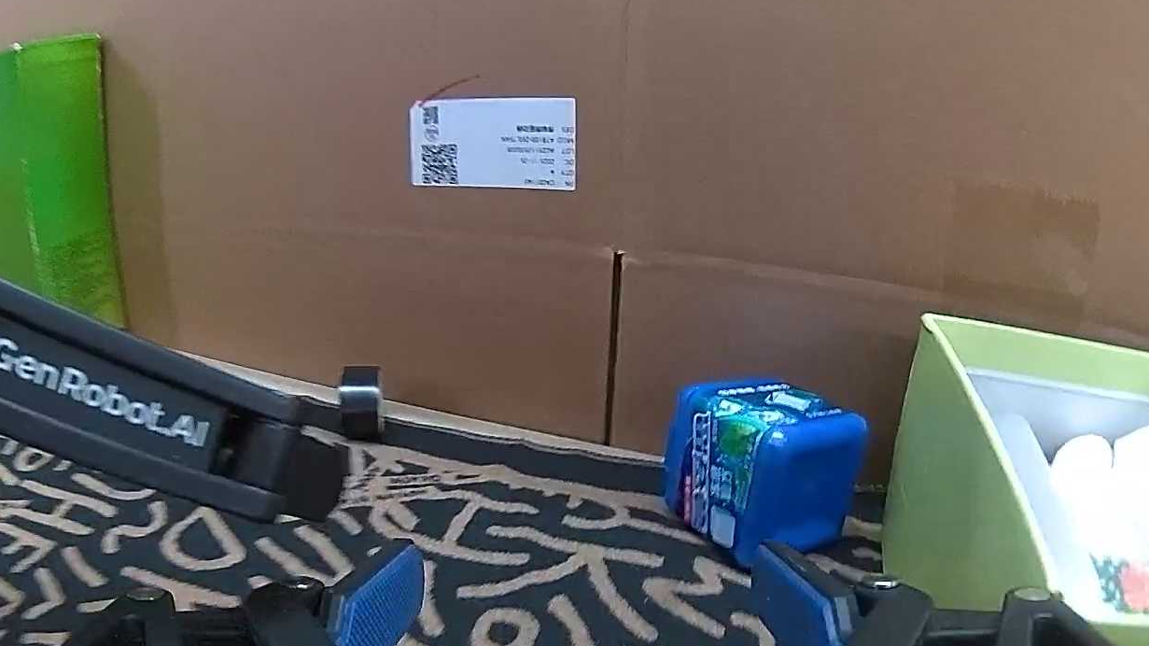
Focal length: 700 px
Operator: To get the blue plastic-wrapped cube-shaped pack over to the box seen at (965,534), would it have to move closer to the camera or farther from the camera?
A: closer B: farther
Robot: A
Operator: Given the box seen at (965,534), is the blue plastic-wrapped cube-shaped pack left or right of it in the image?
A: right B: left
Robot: B
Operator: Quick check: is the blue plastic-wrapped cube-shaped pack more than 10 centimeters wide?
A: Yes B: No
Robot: B
